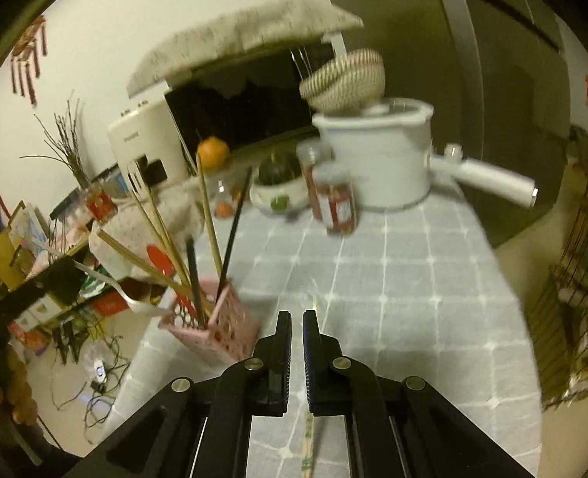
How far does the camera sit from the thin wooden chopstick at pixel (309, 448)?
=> 16.5 cm
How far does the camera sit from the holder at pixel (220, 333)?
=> 22.0 cm
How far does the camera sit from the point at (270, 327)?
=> 30.1 cm
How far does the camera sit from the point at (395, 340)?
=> 23.7 cm
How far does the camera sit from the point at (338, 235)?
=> 40.6 cm
